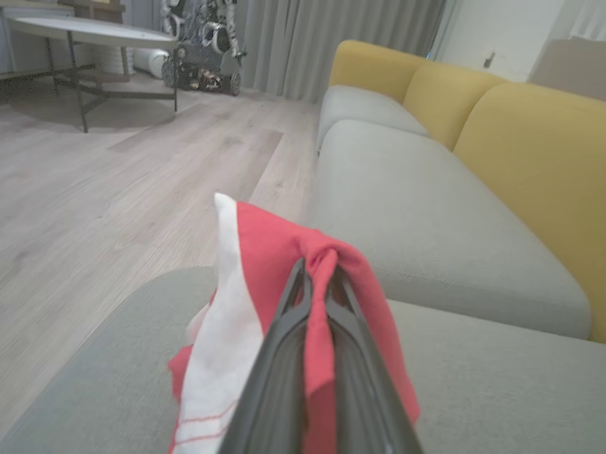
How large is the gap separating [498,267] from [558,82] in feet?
4.095

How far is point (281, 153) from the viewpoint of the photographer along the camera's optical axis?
1874 millimetres

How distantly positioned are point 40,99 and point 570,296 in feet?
8.668

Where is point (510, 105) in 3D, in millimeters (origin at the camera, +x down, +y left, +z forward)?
(-440, -747, 1084)

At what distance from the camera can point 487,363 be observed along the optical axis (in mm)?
335

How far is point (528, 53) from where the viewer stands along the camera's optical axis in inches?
59.21

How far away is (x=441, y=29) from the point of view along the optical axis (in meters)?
2.851

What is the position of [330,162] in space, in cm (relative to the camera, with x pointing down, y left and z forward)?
(-20.4, -8.8, 99.4)

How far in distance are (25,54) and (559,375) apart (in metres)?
2.613

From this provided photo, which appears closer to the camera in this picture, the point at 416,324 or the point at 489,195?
the point at 416,324

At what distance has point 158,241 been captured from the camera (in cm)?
97.9

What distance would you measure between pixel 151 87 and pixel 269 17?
4.557ft

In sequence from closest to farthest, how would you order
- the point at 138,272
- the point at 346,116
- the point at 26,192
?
the point at 138,272
the point at 26,192
the point at 346,116

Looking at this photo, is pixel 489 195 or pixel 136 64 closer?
pixel 489 195

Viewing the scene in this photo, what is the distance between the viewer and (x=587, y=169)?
699 mm

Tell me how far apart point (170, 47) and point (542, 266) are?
6.438 ft

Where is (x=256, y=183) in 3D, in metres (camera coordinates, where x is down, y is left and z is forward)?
(-0.205, 0.218, 1.473)

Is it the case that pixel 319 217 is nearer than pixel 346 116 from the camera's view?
Yes

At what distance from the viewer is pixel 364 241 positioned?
0.569 meters

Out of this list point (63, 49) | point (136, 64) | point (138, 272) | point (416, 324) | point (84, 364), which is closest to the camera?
point (84, 364)

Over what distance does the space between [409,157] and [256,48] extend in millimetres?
2836

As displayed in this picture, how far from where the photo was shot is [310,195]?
1.472 metres

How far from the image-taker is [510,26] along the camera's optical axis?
171.1cm
